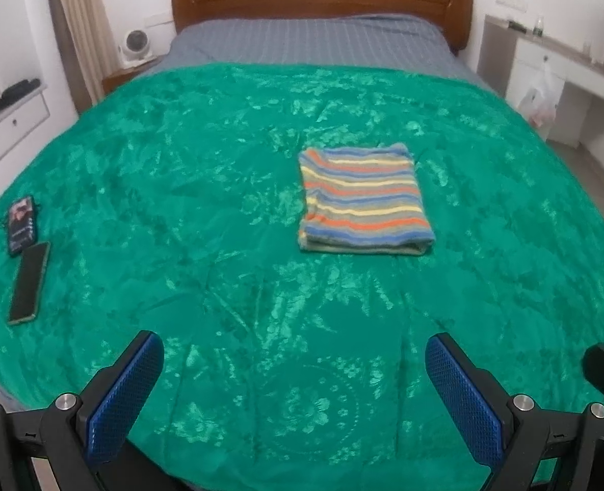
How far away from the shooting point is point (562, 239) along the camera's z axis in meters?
0.40

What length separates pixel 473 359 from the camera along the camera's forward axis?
29.1cm

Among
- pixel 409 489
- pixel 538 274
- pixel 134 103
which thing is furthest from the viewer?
pixel 134 103

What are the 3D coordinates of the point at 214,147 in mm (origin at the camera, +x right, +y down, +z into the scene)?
(-167, -189, 573)

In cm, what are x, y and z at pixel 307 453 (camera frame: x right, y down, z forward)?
(0.6, 18.9, 24.4)

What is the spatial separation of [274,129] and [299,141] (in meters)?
0.07

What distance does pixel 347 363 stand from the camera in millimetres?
294

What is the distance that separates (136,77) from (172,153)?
886 millimetres

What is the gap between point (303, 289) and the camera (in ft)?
1.16

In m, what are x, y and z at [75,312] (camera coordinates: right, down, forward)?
(-0.288, 0.087, 0.322)

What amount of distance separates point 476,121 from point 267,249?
2.142 ft

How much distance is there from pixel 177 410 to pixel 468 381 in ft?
0.94

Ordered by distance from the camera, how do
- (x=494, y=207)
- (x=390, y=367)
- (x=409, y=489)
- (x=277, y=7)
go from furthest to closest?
(x=277, y=7), (x=494, y=207), (x=390, y=367), (x=409, y=489)

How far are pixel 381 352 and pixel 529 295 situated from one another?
0.23m

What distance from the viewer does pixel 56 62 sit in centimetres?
130.4

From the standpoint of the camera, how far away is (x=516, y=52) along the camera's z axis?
109.9 centimetres

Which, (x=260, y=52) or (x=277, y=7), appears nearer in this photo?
(x=260, y=52)

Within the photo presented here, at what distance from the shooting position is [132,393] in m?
0.08

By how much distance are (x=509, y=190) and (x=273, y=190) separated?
42.5cm

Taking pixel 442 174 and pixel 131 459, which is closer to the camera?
pixel 131 459

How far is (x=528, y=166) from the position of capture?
0.53 m

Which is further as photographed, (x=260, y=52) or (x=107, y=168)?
(x=260, y=52)

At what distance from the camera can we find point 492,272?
0.37 metres
